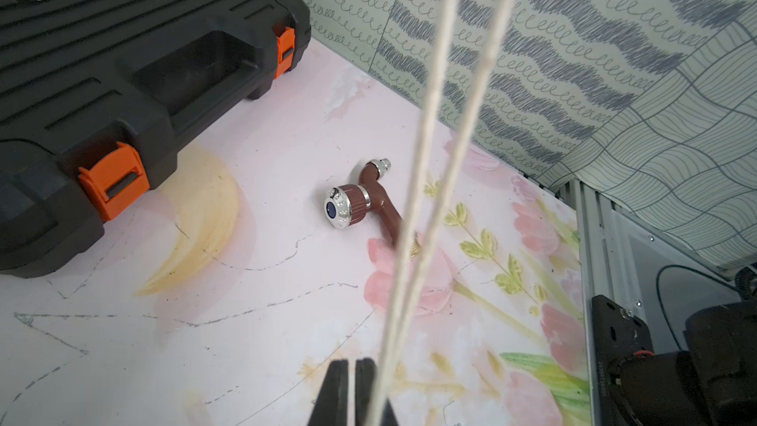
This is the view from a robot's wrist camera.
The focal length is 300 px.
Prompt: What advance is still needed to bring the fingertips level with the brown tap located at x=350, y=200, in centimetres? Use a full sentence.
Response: Depth-wise, along the approach, the brown tap located at x=350, y=200 lies in front of the fingers by 19.0 cm.

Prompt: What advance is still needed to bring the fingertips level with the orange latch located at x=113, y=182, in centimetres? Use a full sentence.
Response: Depth-wise, along the approach, the orange latch located at x=113, y=182 lies in front of the fingers by 12.5 cm.

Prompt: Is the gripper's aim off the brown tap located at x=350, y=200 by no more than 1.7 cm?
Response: No.

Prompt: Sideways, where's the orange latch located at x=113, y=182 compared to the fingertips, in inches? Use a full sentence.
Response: The left/right gap between the gripper fingers and the orange latch located at x=113, y=182 measures 6.3 in to the left.

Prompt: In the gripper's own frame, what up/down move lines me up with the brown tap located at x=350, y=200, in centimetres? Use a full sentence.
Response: The gripper's vertical error to the brown tap located at x=350, y=200, expressed in its own frame, is 3.4 cm down.

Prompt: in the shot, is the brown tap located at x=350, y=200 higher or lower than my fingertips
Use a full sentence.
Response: The brown tap located at x=350, y=200 is higher in the shot.

